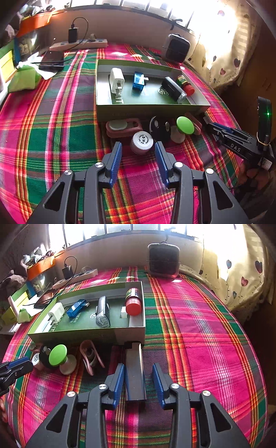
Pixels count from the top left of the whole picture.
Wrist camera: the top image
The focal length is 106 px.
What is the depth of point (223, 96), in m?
0.771
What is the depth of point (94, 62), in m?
0.254
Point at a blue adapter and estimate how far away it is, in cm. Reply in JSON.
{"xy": [138, 80], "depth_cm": 21.0}
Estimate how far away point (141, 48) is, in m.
0.458
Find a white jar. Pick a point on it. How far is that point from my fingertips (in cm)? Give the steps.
Where the fingertips would meet: pixel (137, 144), depth ~ 13.1 cm
White jar: pixel (141, 142), depth ~ 12.7 cm
Forward = object depth - fingertip depth = 12.7 - 13.1 = -0.4 cm
Right of the fingertips ~ 0.5 cm
Down from the fingertips ~ -0.4 cm
Straight-line distance = sqrt(forward**2 + right**2 + down**2) = sqrt((-0.4)**2 + 0.5**2 + (-0.4)**2) = 0.8 cm
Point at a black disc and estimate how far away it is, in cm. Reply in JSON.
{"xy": [159, 129], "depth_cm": 14.4}
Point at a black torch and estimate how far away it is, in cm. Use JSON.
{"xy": [173, 89], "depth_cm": 21.5}
